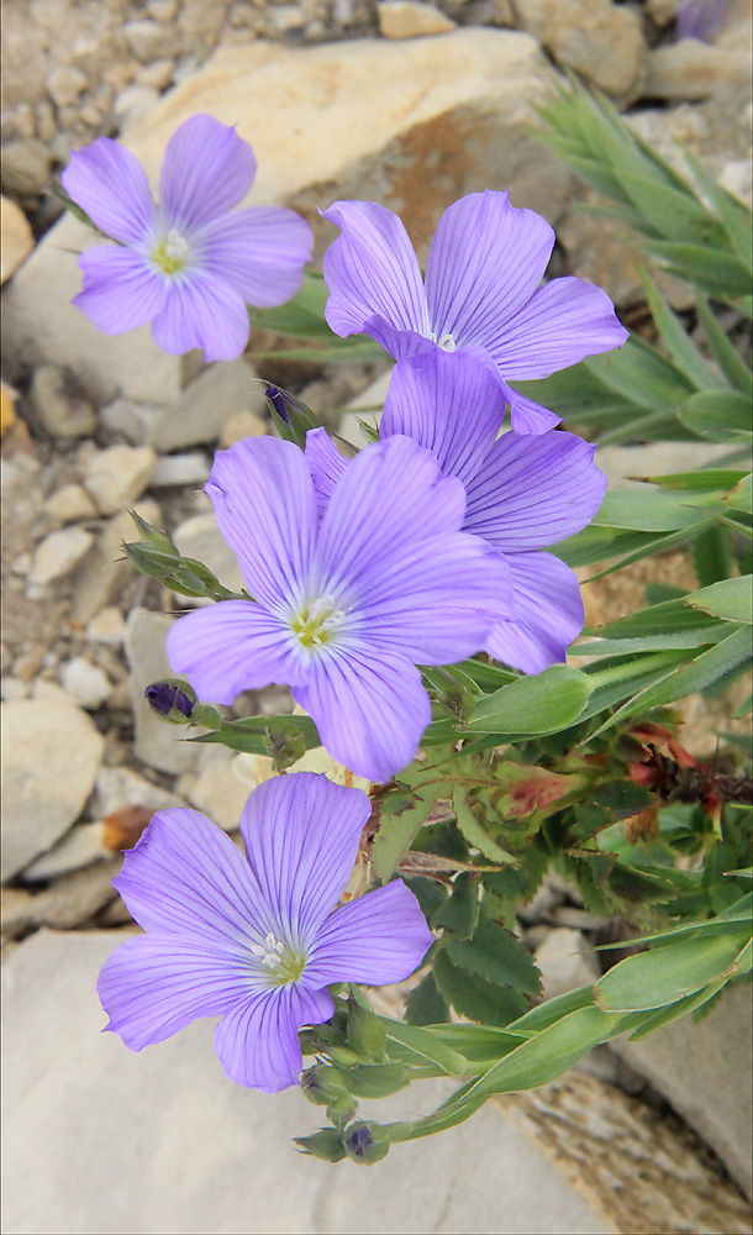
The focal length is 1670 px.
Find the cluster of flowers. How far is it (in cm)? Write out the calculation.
Location: (337, 561)
Endpoints: (270, 1087), (382, 213)
Apparent size = sqrt((382 - 270)^2 + (1087 - 213)^2) = 881 px
True size ≈ 9.4 cm
Depth = focal length * true size / apparent size = 1670 * 9.4 / 881 = 17.8 cm
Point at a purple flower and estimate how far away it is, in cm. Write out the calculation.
Location: (343, 594)
Endpoints: (296, 446), (378, 779)
Apparent size = sqrt((378 - 296)^2 + (779 - 446)^2) = 343 px
True size ≈ 3.4 cm
Depth = focal length * true size / apparent size = 1670 * 3.4 / 343 = 16.6 cm
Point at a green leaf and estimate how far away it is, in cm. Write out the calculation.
Location: (668, 972)
Endpoints: (596, 1000), (748, 935)
Apparent size = sqrt((748 - 596)^2 + (1000 - 935)^2) = 165 px
True size ≈ 2.0 cm
Depth = focal length * true size / apparent size = 1670 * 2.0 / 165 = 20.2 cm
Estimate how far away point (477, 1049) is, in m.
0.212
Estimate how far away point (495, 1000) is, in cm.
23.3
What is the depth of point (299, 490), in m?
0.168
